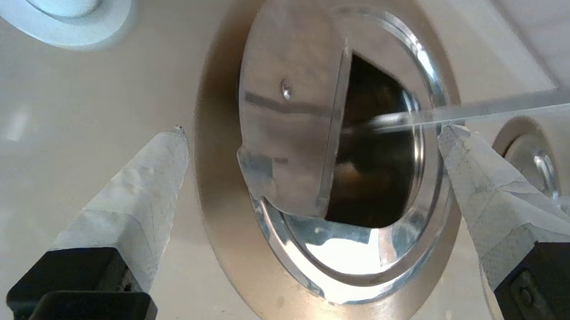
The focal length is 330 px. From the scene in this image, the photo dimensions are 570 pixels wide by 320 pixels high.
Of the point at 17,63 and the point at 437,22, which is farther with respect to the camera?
the point at 437,22

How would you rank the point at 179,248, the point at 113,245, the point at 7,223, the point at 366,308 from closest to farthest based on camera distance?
the point at 113,245 → the point at 7,223 → the point at 179,248 → the point at 366,308

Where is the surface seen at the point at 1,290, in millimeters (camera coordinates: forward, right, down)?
(136, -116, 54)

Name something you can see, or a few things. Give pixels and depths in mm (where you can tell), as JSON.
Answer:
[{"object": "well", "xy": [377, 171], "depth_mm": 291}, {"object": "raised lid", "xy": [290, 119]}, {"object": "handle", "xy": [494, 106], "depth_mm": 279}]

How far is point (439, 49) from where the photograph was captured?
347 mm

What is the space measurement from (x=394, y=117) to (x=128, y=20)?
0.228m

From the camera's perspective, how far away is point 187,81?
7.57 inches

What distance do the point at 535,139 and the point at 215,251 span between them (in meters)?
0.518

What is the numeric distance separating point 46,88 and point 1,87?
16mm

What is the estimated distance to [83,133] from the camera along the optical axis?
0.160 metres

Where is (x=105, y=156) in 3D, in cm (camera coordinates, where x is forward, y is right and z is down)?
(16.5, -9.0, -0.2)

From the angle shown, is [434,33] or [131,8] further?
[434,33]

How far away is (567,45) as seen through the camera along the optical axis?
41.8 cm

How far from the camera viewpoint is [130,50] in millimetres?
175

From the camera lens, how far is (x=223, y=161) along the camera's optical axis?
20.2 centimetres

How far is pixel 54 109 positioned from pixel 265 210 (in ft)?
0.420

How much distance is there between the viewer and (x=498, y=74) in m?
0.434

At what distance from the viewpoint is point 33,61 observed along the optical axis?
0.150m
